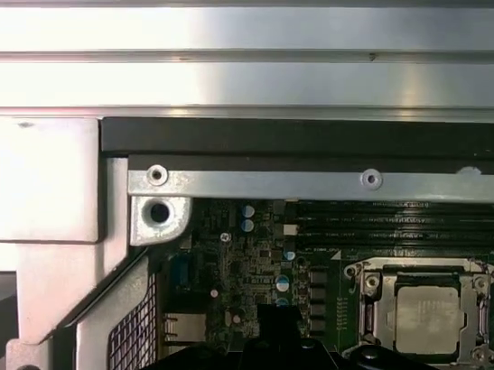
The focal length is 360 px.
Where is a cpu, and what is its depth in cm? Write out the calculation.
Position in the image: (429, 317)
Endpoints: (429, 286), (429, 354)
Size in the image = 354 - 286 = 68 px
Real size ≈ 4.4 cm
Depth = focal length * real size / size in the image = 360 * 4.4 / 68 = 23.3 cm
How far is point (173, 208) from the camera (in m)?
0.09
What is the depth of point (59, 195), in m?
0.08
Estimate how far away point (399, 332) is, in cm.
22.8
